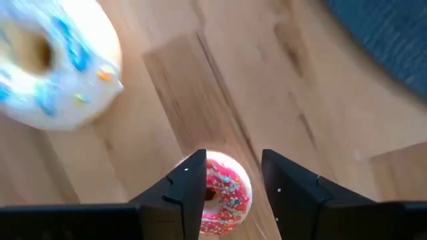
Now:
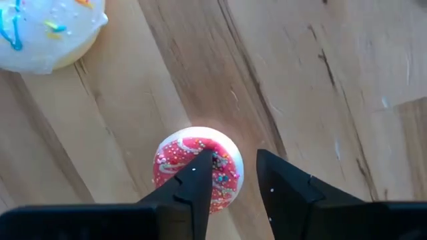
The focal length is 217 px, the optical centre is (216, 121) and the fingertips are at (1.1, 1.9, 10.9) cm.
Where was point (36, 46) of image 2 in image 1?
[64, 111]
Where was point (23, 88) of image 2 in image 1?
[45, 141]
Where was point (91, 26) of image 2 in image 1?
[109, 94]
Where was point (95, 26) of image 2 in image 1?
[112, 93]
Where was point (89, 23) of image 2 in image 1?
[108, 92]
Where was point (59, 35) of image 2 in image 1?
[84, 104]
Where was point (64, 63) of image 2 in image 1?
[84, 122]
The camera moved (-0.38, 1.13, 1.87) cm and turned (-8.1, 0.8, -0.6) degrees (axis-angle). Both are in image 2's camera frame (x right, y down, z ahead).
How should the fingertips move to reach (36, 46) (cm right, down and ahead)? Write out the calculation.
Match in image 1: (64, 111)
Lens distortion: small
Without the rotation = (64, 111) rotated by (8.1, -0.8, 0.6) degrees = (57, 78)
Disparity in y = 78 − 46 = 32 px
Pixels from centre = 78 − 121 = -43 px
Depth = (focal length × move down − pixels from centre × move ahead) / disparity = (217 × 1.13 − (-43) × 1.87) / 32 = (245.21 − (-80.41)) / 32 = 325.62 / 32 = 10.2 cm
Right of the camera ≈ -8.6 cm
Down from the camera ≈ -3.6 cm
Offset = (right, down, depth) − fingertips = (-8.6, -3.6, 10.2) − (1.1, 1.9, 10.9) = (-9.7, -5.5, -0.7) cm
Would closing now pinch that exact spot? no
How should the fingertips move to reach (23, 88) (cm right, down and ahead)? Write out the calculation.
Match in image 1: (45, 141)
Lens distortion: small
Without the rotation = (45, 141) rotated by (8.1, -0.8, 0.6) degrees = (40, 108)
Disparity in y = 108 − 88 = 20 px
Pixels from centre = 108 − 121 = -13 px
Depth = (focal length × move down − pixels from centre × move ahead) / disparity = (217 × 1.13 − (-13) × 1.87) / 20 = (245.21 − (-24.31)) / 20 = 269.52 / 20 = 13.5 cm
Right of the camera ≈ -12.2 cm
Down from the camera ≈ -2.1 cm
Offset = (right, down, depth) − fingertips = (-12.2, -2.1, 13.5) − (1.1, 1.9, 10.9) = (-13.3, -4.0, 2.6) cm
Would closing now pinch that exact spot? no
